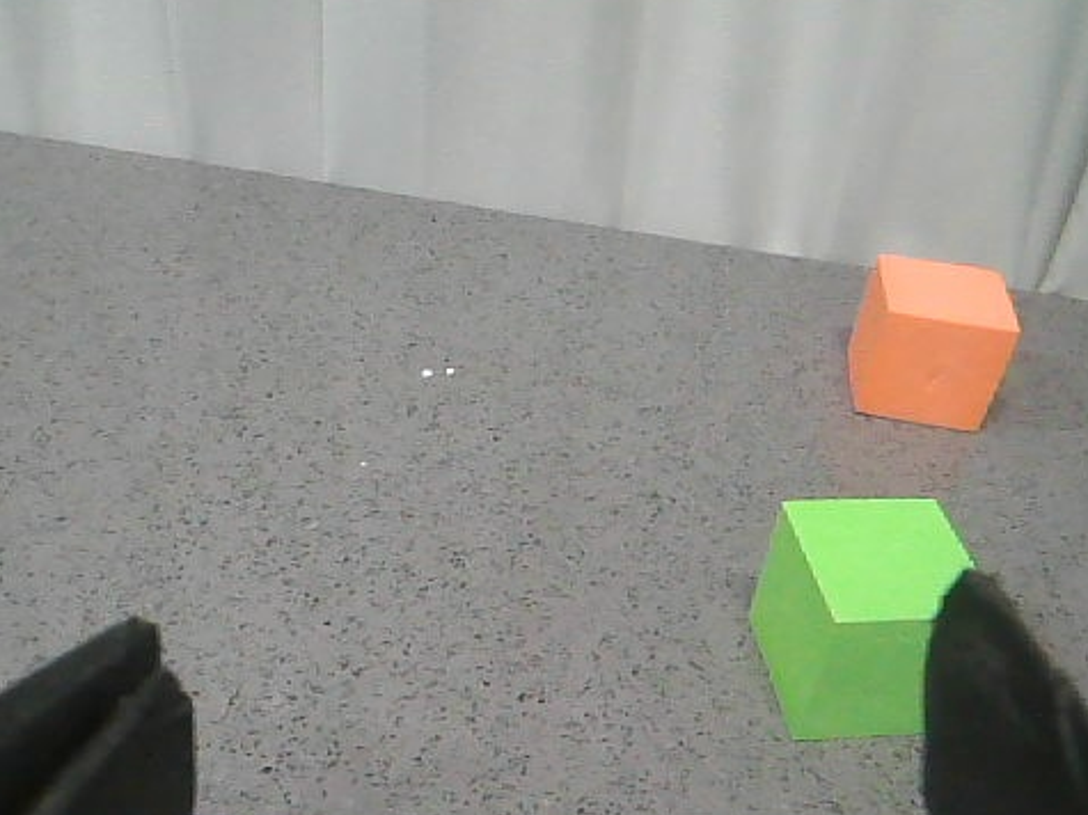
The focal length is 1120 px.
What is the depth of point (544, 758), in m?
0.385
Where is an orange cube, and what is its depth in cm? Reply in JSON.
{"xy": [937, 330], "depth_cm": 53.1}
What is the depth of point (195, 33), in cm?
65.5
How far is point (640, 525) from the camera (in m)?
0.484
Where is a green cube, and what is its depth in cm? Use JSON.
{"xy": [855, 578], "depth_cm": 38.2}
